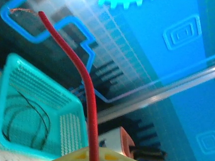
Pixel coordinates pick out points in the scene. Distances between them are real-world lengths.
How far is point (x=126, y=125) to point (x=166, y=72)?
308 mm
Is point (x=164, y=24) more in the foreground than point (x=126, y=125)?
Yep
Work out which of point (x=138, y=148) and point (x=187, y=10) is closer to the camera.
Point (x=187, y=10)
Tell me how far into the scene point (x=21, y=16) sits, measured from the camera.
477 mm
Which one is less deep in the scene, point (x=166, y=72) or point (x=81, y=41)?
Point (x=81, y=41)
Distance between point (x=187, y=10) and point (x=81, y=41) please
323 mm
